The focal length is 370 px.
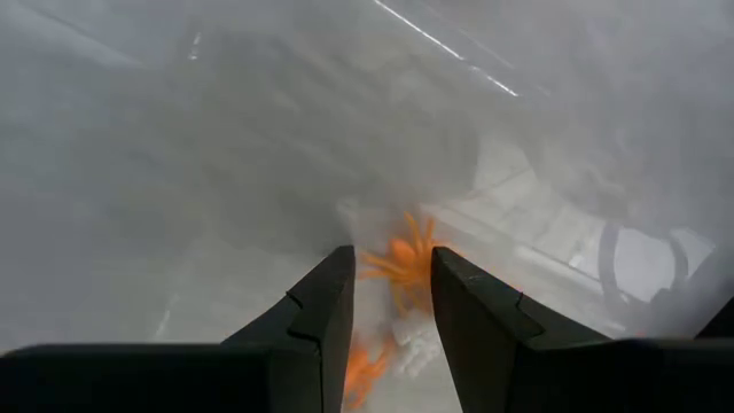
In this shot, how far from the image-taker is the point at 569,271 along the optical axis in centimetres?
12.9

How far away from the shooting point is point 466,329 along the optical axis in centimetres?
8.0

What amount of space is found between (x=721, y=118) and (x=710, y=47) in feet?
0.081

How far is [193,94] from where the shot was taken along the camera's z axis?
3.33 inches

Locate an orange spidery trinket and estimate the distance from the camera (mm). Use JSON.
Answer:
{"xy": [400, 263], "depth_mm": 111}

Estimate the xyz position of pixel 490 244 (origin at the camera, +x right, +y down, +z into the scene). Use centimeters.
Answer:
(3.9, 1.3, 11.8)

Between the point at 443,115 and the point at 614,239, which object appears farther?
the point at 614,239

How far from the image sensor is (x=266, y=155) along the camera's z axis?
0.093m

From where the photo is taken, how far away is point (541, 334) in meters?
0.061

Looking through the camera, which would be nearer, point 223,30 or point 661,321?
point 223,30

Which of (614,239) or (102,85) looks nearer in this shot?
(102,85)

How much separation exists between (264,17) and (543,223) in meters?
0.099

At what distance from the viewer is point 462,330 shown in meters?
0.082

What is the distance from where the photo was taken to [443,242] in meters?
0.114

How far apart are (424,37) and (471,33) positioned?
1.2 cm

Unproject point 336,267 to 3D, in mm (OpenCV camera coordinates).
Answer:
(-7, 15, 88)

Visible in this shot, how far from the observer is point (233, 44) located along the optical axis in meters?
0.082
